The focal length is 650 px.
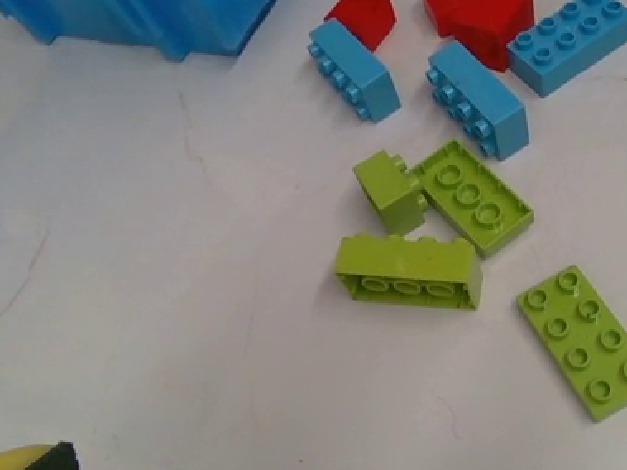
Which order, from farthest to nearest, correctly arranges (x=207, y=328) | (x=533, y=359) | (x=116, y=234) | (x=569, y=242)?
(x=116, y=234) > (x=207, y=328) > (x=569, y=242) > (x=533, y=359)

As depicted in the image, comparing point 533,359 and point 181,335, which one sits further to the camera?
point 181,335

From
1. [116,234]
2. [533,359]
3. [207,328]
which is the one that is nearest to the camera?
[533,359]

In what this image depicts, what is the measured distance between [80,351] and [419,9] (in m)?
0.29

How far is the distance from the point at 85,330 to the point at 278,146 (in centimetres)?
15.2

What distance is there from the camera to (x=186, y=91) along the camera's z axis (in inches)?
17.82

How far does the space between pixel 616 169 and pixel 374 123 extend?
138 mm

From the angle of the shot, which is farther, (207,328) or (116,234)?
(116,234)

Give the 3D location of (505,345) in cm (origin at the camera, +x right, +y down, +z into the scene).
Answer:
(8.7, 5.0, 28.8)

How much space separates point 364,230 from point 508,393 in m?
0.12

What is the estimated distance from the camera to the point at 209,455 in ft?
1.03

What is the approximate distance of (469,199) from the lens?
32.4cm

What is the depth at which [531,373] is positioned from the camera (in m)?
0.28

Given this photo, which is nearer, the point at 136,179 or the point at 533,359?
the point at 533,359

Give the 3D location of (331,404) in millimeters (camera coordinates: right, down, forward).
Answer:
(9, 79, 305)

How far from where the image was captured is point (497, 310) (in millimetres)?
298

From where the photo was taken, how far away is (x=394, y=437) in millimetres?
286

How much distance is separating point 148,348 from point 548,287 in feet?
0.69

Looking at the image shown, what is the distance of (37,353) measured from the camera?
15.12 inches

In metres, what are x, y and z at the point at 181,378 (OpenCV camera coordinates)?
(-0.067, 0.073, 0.342)

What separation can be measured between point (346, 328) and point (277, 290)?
4.7 centimetres

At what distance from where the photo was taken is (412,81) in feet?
1.27

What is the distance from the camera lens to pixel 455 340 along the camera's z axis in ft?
0.98
